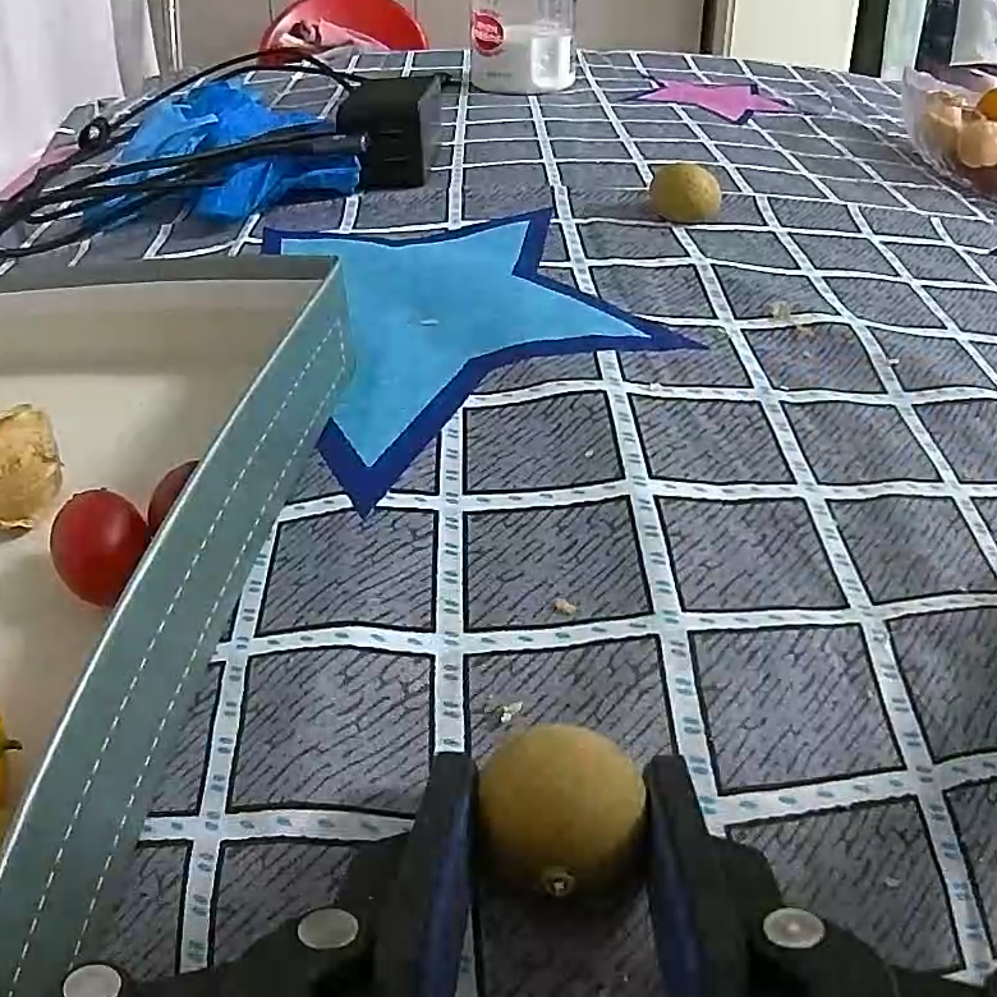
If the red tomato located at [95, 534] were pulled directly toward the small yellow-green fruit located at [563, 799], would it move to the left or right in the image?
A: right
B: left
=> A
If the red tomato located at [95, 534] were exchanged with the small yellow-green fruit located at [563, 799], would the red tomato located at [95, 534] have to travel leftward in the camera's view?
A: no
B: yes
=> A
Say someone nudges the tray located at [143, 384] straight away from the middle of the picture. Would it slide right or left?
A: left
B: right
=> A
